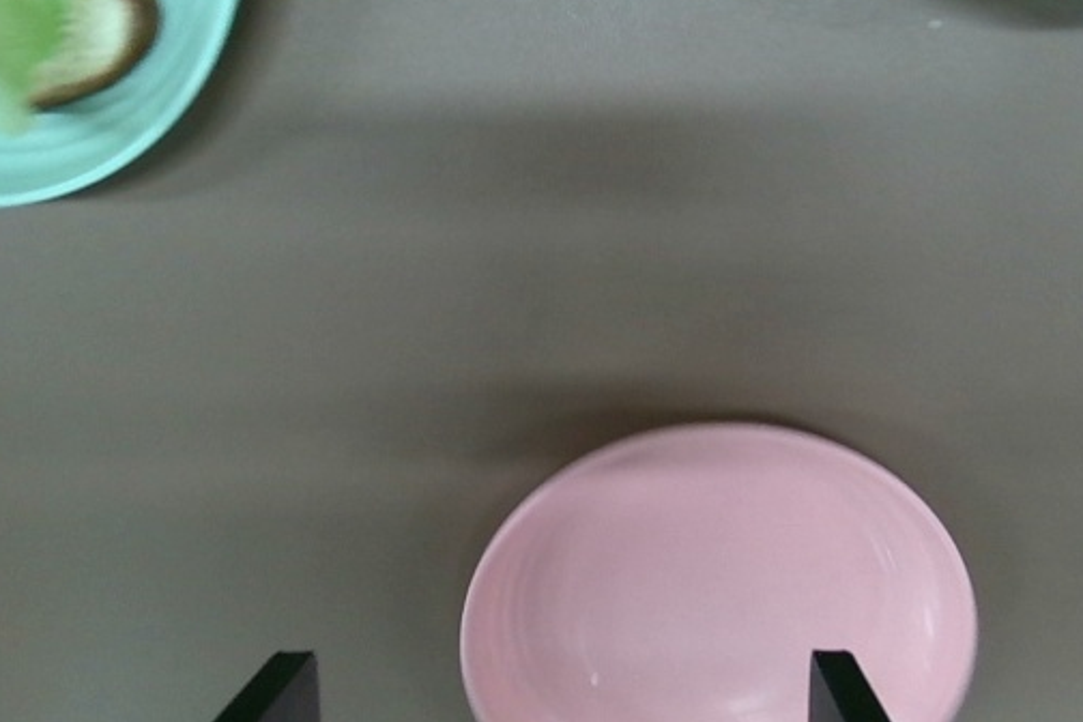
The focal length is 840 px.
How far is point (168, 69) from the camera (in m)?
0.255
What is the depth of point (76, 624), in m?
0.344
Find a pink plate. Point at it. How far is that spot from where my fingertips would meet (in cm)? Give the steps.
Where the fingertips would meet: pixel (566, 670), depth ≈ 16.4 cm
Pink plate: pixel (720, 628), depth ≈ 34.1 cm
Ahead = object depth − fingertip depth = 34.1 − 16.4 = 17.7 cm
Right of the fingertips ≈ 5.2 cm
Down from the fingertips ≈ 5.0 cm
Straight-line distance = √(ahead² + right² + down²) = √(17.7² + 5.2² + 5.0²) = 19.1 cm
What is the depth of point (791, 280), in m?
0.292
